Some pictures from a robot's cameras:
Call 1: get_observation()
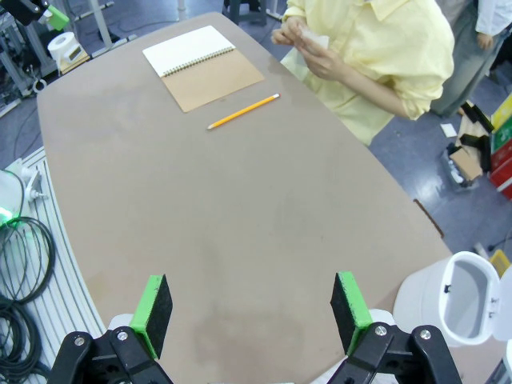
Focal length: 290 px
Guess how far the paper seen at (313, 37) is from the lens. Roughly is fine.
~570 mm
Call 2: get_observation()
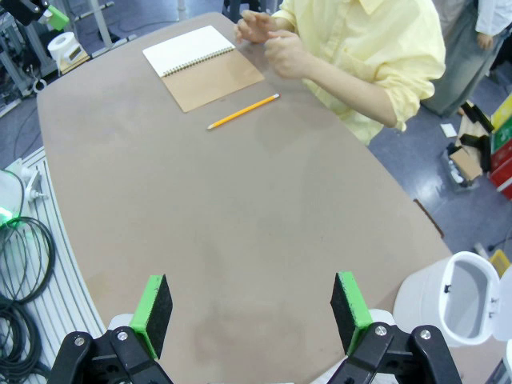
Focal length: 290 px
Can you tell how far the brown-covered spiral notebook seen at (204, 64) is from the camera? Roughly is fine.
~652 mm
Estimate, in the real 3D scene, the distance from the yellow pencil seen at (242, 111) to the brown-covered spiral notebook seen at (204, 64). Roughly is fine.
~188 mm
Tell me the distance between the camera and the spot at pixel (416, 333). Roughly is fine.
~84 mm
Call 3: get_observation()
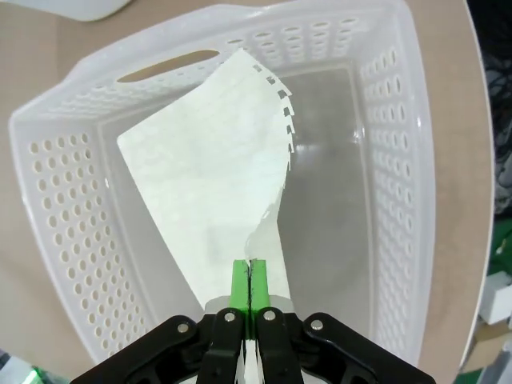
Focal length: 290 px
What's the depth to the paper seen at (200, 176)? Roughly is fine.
~181 mm
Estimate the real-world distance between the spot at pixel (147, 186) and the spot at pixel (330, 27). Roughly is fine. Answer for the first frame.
~532 mm
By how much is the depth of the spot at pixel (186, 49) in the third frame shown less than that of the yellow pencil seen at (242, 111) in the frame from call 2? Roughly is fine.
475 mm
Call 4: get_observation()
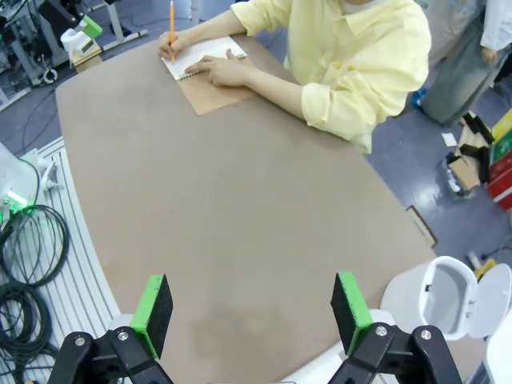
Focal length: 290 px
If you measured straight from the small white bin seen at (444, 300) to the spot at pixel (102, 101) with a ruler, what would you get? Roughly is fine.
~898 mm
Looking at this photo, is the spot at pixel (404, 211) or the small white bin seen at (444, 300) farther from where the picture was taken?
the spot at pixel (404, 211)
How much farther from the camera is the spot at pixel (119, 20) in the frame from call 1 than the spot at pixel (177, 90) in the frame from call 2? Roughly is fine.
1661 mm
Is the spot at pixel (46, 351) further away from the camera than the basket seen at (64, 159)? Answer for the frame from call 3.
yes
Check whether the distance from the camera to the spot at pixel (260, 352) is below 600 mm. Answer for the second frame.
yes
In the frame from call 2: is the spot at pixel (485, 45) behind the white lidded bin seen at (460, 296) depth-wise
yes
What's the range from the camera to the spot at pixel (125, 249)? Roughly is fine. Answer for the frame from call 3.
~218 mm
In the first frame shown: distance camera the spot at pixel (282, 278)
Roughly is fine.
~453 mm
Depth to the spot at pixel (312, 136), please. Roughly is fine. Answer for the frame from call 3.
~172 mm
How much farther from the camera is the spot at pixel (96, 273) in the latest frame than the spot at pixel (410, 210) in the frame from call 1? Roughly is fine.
85 mm
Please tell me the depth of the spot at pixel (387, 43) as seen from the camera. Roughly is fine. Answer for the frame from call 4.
~518 mm
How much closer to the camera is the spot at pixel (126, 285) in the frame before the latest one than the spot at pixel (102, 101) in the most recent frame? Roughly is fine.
430 mm
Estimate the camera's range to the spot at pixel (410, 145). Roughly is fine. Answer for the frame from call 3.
~104 mm
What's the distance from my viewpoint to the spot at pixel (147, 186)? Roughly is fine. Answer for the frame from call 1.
~506 mm
